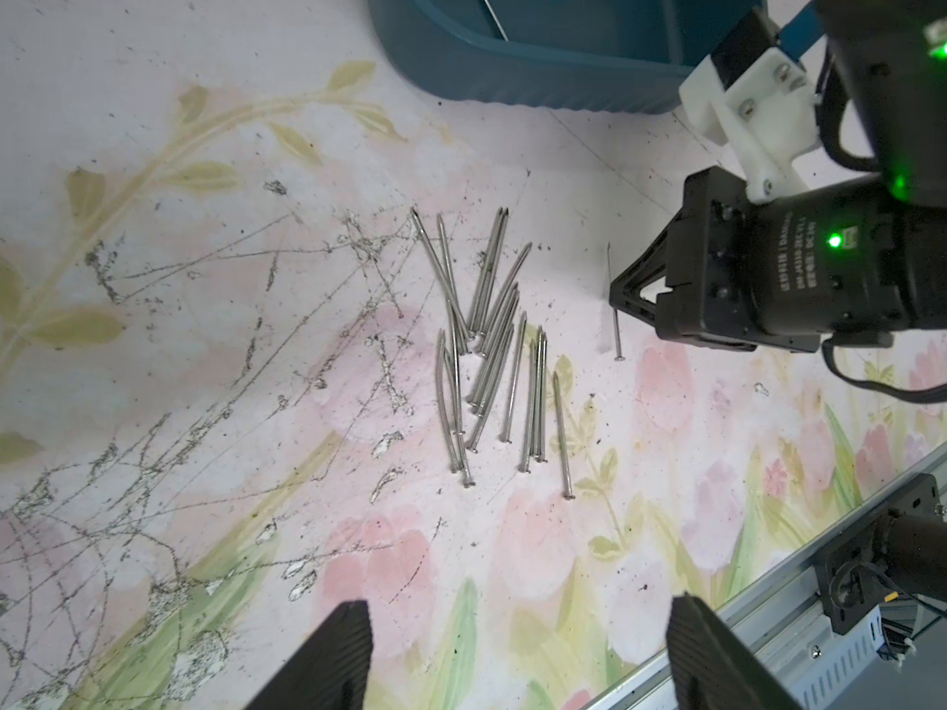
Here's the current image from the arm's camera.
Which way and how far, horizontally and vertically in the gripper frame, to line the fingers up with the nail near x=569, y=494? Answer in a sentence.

Move the gripper 3.2 cm right and 10.3 cm down.

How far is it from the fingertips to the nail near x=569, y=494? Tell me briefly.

Looks like 18.9 cm.

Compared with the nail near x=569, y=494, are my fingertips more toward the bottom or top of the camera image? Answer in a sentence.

The fingertips are closer to the bottom edge than the nail near x=569, y=494.

